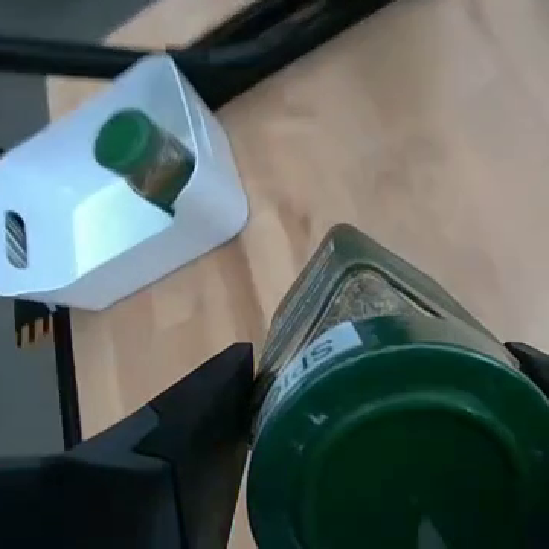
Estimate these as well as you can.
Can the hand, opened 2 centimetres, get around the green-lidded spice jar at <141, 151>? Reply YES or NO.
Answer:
NO.
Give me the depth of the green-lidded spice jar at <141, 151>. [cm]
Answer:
31.3 centimetres.
